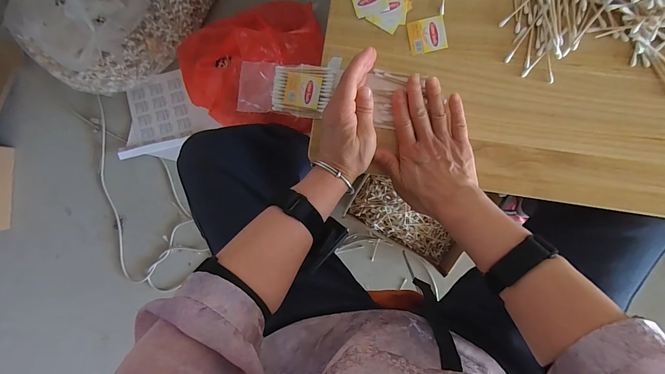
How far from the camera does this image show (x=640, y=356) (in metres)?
0.22

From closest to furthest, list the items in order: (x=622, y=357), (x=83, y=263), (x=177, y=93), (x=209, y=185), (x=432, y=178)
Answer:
(x=622, y=357), (x=432, y=178), (x=209, y=185), (x=177, y=93), (x=83, y=263)

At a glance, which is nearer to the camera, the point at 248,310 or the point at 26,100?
the point at 248,310

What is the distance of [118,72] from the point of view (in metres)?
0.86

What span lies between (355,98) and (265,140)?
259 millimetres

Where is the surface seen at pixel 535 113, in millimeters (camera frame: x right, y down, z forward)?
(242, -87, 385)

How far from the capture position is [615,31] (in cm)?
36.2

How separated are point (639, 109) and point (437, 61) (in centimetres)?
23.6

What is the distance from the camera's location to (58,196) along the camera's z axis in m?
1.03

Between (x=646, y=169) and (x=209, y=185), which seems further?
(x=209, y=185)

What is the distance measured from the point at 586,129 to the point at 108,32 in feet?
2.81

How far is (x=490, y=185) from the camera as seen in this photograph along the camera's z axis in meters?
0.39

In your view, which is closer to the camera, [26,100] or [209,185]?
[209,185]

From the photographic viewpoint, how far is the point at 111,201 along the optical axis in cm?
98.8

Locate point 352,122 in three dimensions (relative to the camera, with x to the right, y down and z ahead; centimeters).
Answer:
(2.1, -6.8, 34.2)

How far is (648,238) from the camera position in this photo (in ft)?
1.24

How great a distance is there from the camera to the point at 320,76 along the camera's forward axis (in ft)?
1.32

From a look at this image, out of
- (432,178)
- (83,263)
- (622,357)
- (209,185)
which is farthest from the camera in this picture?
(83,263)

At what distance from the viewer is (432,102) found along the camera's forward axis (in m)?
0.39

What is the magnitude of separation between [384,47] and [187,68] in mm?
594

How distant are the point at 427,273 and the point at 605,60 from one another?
655mm

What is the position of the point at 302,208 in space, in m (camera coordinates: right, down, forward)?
(-0.031, 0.022, 0.330)

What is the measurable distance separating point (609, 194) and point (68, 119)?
4.469 feet
